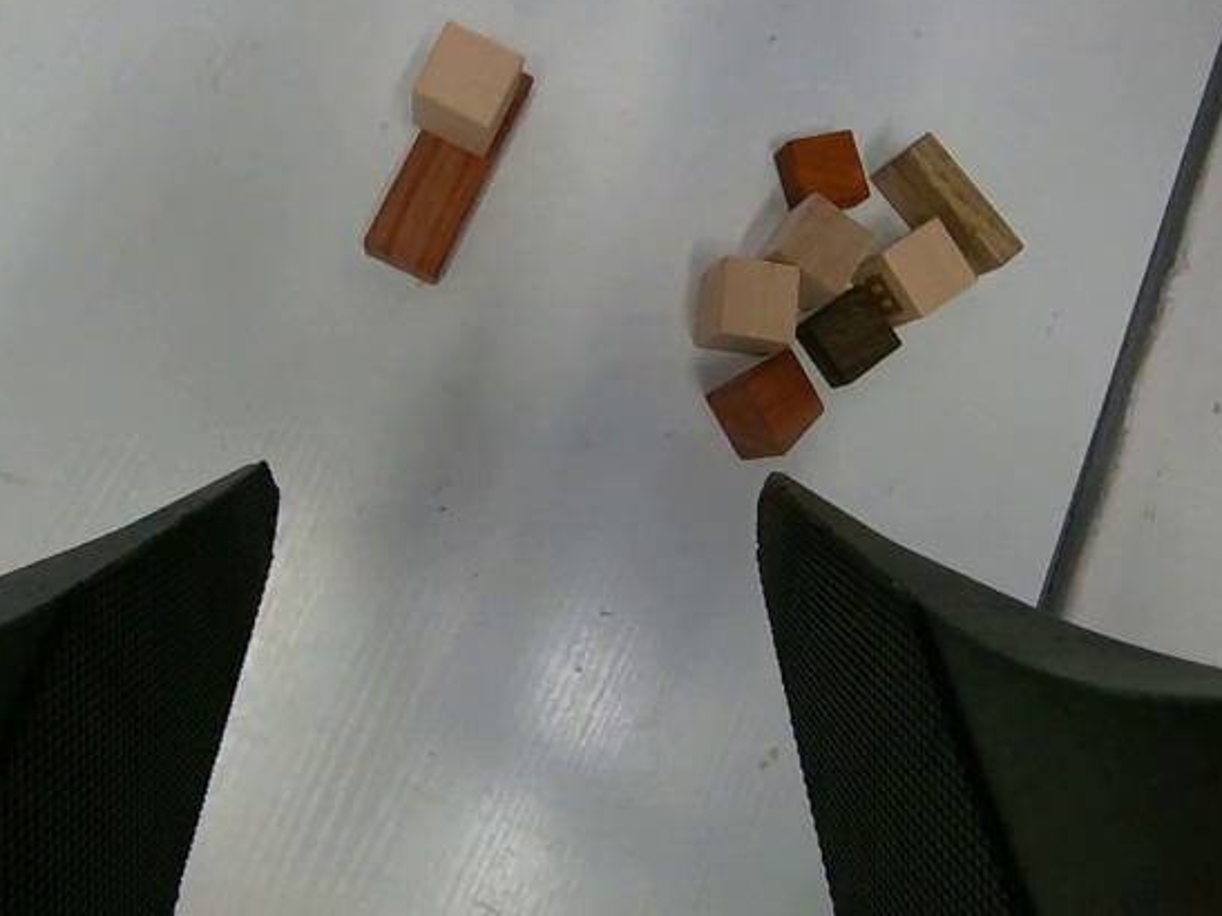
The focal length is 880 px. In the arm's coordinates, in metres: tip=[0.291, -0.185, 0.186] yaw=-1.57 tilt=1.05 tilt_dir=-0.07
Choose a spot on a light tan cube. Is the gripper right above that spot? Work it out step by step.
Light tan cube: pixel (468, 83)
Going straight down, the gripper lands at: (473, 509)
Error right in the image ≈ -0.007 m
Error up in the image ≈ 0.144 m
Image right, in the arm's axes = (cos(yaw), sin(yaw)) = (cos(-1.57), sin(-1.57)) = (0.001, -1.000)
Image up, in the arm's axes = (-sin(yaw), cos(yaw)) = (1.000, 0.001)
Move = error right × image right + error up × image up = -0.007 × (0.001, -1.000) + 0.144 × (1.000, 0.001) = (0.144, 0.007) m
Target = tip + move = (0.291, -0.185) + (0.144, 0.007) = (0.435, -0.178) m
Length of the move = √(0.144² + 0.007²) = 0.144 m
Lined up (within 0.02 m)? 0.144 ≥ 0.02, so no
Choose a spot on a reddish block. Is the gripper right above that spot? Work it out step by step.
Reddish block: pixel (765, 407)
Going straight down, the gripper lands at: (473, 509)
Error right in the image ≈ 0.102 m
Error up in the image ≈ 0.037 m
Image right, in the arm's axes = (cos(yaw), sin(yaw)) = (cos(-1.57), sin(-1.57)) = (0.001, -1.000)
Image up, in the arm's axes = (-sin(yaw), cos(yaw)) = (1.000, 0.001)
Move = error right × image right + error up × image up = 0.102 × (0.001, -1.000) + 0.037 × (1.000, 0.001) = (0.037, -0.102) m
Target = tip + move = (0.291, -0.185) + (0.037, -0.102) = (0.328, -0.287) m
Length of the move = √(0.037² + (-0.102)²) = 0.109 m
Lined up (within 0.02 m)? 0.109 ≥ 0.02, so no
